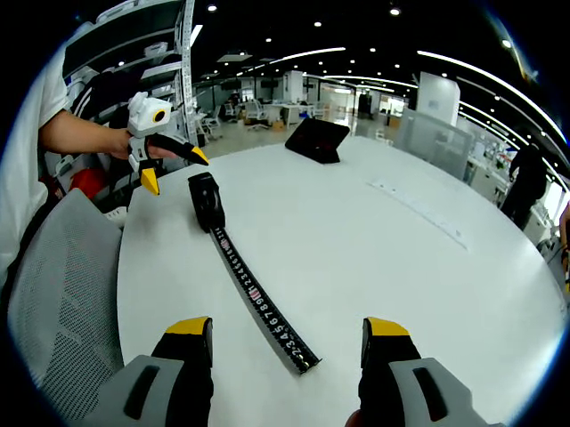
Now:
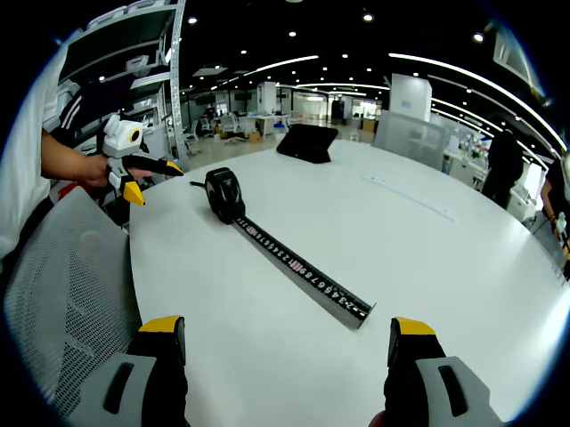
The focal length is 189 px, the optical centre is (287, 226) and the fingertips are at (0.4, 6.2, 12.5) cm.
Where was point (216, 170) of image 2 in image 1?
[200, 175]
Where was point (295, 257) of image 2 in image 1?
[256, 284]
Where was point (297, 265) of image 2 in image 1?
[256, 294]
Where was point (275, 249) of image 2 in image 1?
[240, 270]
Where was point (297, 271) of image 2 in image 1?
[253, 301]
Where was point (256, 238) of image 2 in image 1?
[227, 254]
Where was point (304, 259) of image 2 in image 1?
[262, 288]
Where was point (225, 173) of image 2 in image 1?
[208, 179]
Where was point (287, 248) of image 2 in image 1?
[250, 272]
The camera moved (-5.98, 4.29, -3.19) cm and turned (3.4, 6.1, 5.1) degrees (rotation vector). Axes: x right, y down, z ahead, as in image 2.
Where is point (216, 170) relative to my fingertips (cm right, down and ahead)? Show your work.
In image 1: (200, 175)
Lens distortion: too large to triangulate
Estimated depth ~ 29.7 cm
Right of the camera ~ -12.1 cm
Down from the camera ~ -9.5 cm
From the fingertips = (right, down, depth) - fingertips = (-12.1, -9.5, 29.7) - (0.4, 6.2, 12.5) = (-12.5, -15.7, 17.2) cm
Between the fingers? no
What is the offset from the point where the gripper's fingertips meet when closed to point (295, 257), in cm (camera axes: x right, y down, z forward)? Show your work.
In image 1: (256, 284)
Lens distortion: small
Corrected for the turn = (256, 284) rotated by (-3.4, -6.1, -5.1) degrees = (240, 302)
Parallax in x = 240 - 295 = -55 px
Pixels from centre = 240 - 287 = -47 px
Depth = (focal length * move right - pixels from centre * move ahead) / parallax = (189 * (-5.98) - (-47) * (-3.19)) / (-55) = (-1130.22 - 149.93) / (-55) = -1280.15 / (-55) = 23.3 cm
Right of the camera = (x - centre x) * depth / focal length = (295 - 287) * 23.3 / 189 = 1.0 cm
Down from the camera = (y - centre y) * depth / focal length = (257 - 226) * 23.3 / 189 = 3.8 cm
From the fingertips = (right, down, depth) - fingertips = (1.0, 3.8, 23.3) - (0.4, 6.2, 12.5) = (0.6, -2.4, 10.8) cm
Between the fingers? no
